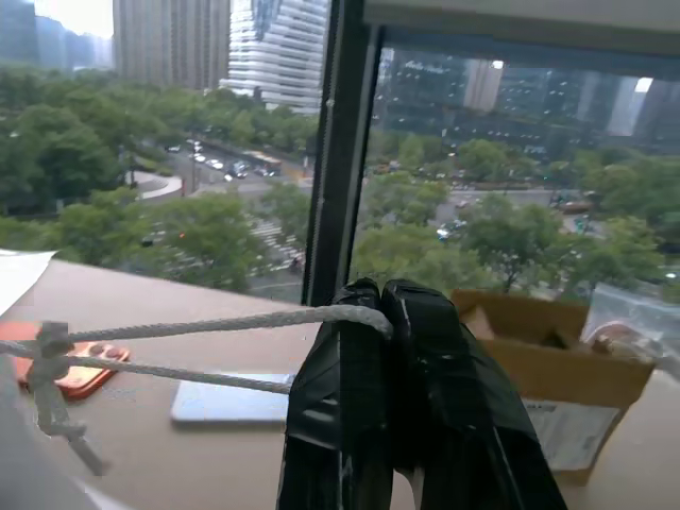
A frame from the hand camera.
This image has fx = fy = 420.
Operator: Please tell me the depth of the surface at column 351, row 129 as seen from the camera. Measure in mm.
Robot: Approximately 736 mm.
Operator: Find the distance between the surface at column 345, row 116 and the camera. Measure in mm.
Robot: Somewhere near 725 mm.
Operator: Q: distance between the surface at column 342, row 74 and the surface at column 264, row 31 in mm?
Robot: Best guess: 260 mm.
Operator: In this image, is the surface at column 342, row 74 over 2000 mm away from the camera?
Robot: Nope.
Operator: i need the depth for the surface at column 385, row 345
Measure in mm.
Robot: Depth: 70 mm.
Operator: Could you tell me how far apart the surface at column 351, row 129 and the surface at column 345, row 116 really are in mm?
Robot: About 24 mm apart.
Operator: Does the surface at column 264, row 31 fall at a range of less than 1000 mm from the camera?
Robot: Yep.
